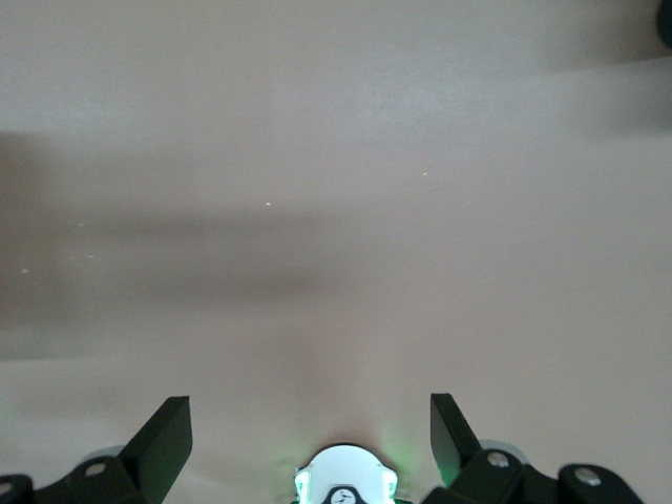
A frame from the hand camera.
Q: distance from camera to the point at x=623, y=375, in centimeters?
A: 69.5 cm.
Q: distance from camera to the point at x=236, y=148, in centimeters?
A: 62.2 cm.
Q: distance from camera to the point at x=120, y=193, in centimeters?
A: 64.6 cm.
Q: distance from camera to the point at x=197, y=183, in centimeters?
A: 63.8 cm.
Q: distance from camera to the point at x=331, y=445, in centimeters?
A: 75.6 cm.
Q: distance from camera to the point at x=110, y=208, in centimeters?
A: 65.3 cm.
